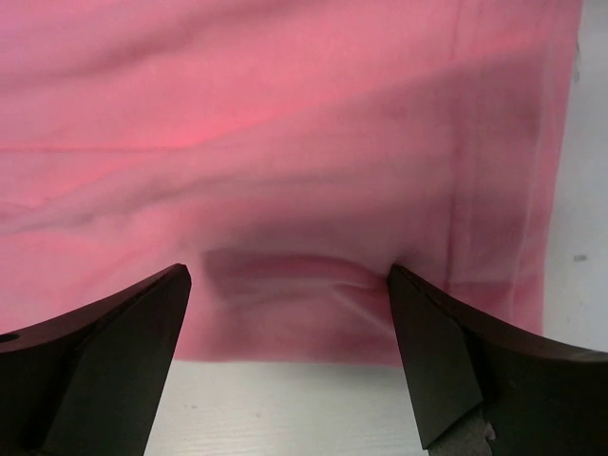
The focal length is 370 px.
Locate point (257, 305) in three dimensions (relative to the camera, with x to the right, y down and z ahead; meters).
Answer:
(-0.021, 0.032, 0.168)

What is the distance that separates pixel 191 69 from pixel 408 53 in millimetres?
76

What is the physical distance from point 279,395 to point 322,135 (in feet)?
0.426

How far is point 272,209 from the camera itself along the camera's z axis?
149 mm

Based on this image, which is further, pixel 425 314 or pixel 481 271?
pixel 481 271

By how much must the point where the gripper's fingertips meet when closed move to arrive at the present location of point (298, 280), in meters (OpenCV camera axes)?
(0.004, 0.003, 0.005)

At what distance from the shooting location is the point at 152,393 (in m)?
0.114

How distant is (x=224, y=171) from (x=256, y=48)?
0.152 ft

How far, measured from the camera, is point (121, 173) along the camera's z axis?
0.512 feet

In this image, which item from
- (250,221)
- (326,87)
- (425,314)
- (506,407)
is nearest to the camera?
(506,407)

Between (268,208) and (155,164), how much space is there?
50 mm

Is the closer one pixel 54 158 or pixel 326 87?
pixel 326 87

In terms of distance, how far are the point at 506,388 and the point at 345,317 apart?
0.093 metres

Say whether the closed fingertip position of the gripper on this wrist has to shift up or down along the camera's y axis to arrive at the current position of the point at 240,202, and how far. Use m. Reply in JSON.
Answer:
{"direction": "up", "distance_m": 0.029}

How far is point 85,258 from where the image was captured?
0.177 meters

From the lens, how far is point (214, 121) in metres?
0.141

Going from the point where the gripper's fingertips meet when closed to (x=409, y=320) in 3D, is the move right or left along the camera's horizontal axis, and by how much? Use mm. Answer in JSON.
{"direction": "right", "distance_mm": 41}

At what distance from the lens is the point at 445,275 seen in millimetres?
146

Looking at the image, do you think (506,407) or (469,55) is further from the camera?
(469,55)

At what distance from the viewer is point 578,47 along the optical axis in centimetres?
11.1

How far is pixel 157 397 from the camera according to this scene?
118 mm

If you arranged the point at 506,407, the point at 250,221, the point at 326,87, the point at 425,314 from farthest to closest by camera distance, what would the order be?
the point at 250,221 > the point at 326,87 > the point at 425,314 > the point at 506,407

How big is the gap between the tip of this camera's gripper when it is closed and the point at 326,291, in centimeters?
1.7

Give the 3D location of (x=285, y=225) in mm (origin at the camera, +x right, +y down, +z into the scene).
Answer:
(-8, -3, 151)

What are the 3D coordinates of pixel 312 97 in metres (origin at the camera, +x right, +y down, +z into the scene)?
(0.003, -0.048, 0.131)

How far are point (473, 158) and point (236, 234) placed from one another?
0.314 feet

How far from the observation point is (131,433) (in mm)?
100
